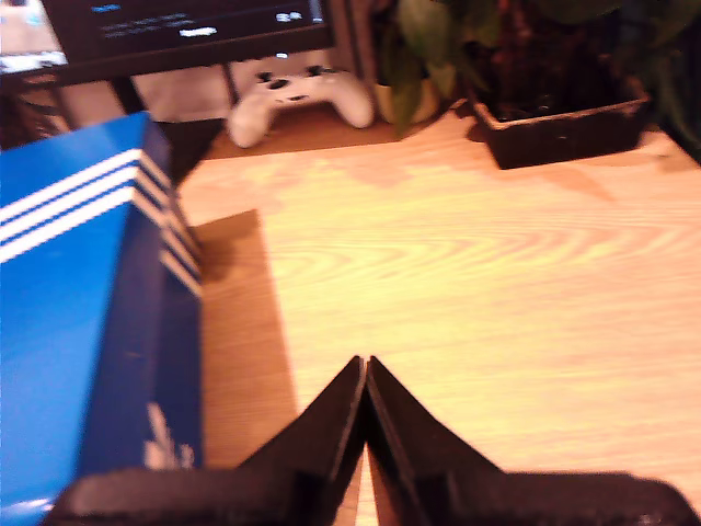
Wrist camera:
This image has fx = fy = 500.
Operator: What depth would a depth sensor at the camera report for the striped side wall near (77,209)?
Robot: 24.7 cm
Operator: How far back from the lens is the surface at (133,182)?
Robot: 26.2 cm
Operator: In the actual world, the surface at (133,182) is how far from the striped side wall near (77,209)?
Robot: 3.0 cm
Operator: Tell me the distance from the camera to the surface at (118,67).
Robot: 44.3 cm
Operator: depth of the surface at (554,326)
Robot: 28.4 cm
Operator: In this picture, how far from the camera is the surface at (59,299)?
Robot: 19.2 cm
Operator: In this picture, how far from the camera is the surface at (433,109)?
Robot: 51.9 cm
